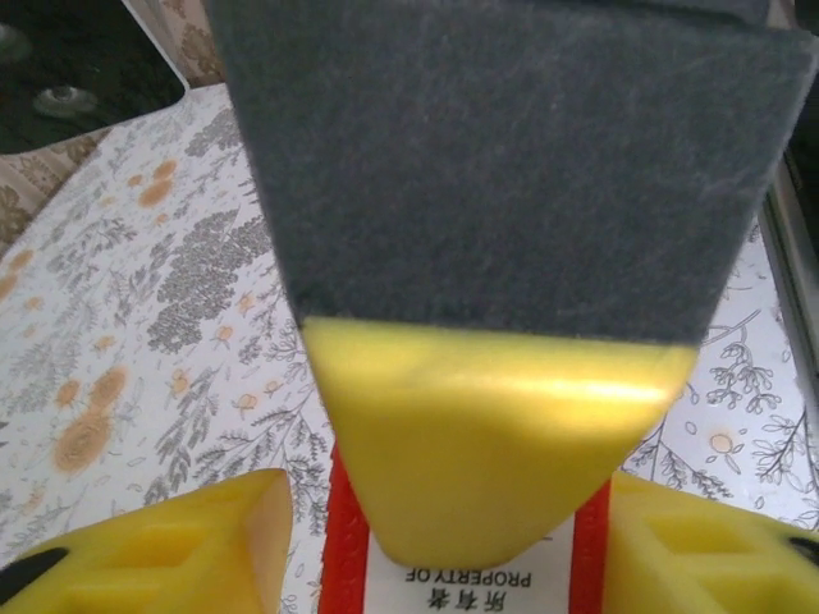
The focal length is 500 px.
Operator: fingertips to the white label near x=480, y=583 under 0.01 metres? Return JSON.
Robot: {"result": false}
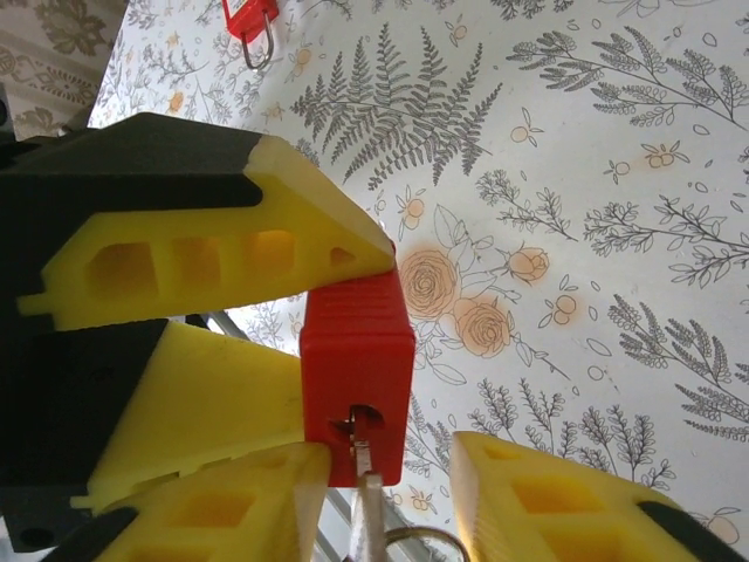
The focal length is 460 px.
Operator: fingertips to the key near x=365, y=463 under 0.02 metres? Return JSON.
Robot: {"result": true}
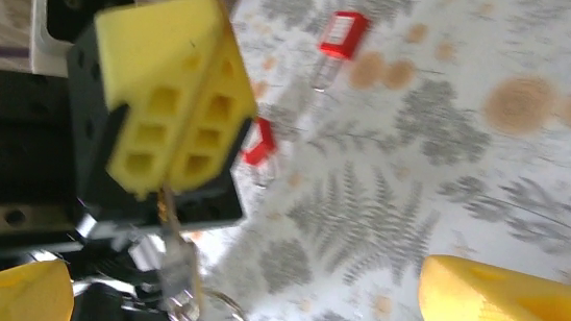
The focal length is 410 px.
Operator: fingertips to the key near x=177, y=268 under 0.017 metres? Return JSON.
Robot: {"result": false}
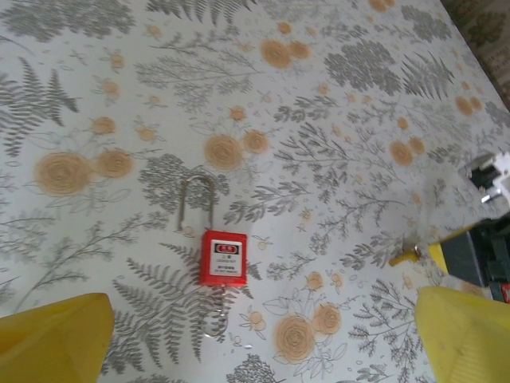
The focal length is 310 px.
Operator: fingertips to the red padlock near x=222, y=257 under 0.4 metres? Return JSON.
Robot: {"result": true}
